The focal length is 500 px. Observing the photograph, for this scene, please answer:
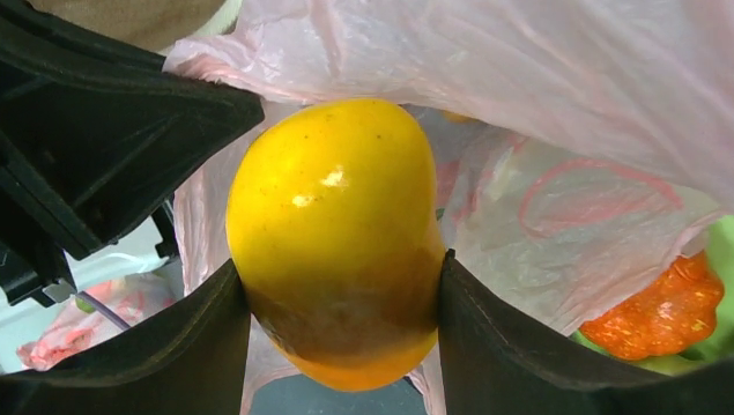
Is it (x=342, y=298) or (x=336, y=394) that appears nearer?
(x=342, y=298)

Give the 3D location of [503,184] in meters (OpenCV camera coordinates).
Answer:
(0.074, -0.013, 0.274)

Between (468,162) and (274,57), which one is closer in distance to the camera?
(274,57)

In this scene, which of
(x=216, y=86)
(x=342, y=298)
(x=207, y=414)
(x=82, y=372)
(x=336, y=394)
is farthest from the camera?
(x=336, y=394)

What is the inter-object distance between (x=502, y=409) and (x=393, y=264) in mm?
42

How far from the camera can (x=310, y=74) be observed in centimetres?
14.0

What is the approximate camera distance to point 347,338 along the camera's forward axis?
0.12 m

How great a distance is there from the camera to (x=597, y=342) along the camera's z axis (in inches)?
11.60

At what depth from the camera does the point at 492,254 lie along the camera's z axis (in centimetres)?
27.9

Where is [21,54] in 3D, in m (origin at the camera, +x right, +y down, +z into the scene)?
(-0.086, -0.038, 0.121)

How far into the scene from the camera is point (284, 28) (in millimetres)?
142

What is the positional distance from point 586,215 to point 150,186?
0.652ft

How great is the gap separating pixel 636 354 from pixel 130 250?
14.95 inches

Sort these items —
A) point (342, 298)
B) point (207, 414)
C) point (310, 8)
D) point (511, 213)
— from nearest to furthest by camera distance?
point (207, 414) < point (342, 298) < point (310, 8) < point (511, 213)

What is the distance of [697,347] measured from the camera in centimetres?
30.8

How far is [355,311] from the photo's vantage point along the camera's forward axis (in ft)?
0.39

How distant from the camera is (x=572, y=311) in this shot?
0.832ft

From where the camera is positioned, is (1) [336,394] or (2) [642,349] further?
(1) [336,394]

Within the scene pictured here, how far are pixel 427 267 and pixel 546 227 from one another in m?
0.16

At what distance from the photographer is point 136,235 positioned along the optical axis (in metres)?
0.42

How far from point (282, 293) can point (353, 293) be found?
16 mm

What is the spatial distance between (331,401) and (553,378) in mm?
606

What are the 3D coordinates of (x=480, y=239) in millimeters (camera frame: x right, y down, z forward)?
(64, 18, 285)
